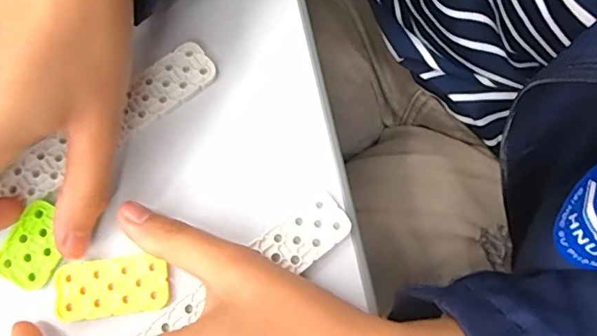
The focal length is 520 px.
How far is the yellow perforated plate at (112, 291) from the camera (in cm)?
23.6
